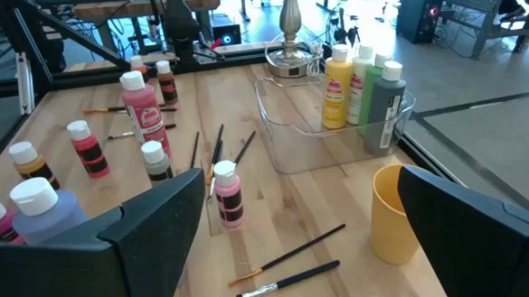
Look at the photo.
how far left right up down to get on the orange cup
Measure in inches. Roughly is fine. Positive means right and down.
(5, 7)

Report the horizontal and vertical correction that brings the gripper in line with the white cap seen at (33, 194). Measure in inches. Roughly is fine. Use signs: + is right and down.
(-9, 3)

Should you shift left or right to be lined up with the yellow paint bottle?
right

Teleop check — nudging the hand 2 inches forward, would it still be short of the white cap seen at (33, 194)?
yes

